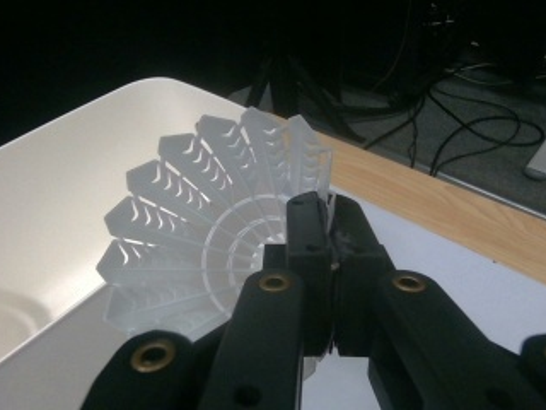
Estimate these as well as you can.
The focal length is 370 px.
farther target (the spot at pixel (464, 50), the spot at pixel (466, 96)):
spot at pixel (464, 50)
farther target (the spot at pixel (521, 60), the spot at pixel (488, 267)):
spot at pixel (521, 60)
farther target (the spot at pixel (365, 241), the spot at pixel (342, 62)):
spot at pixel (342, 62)
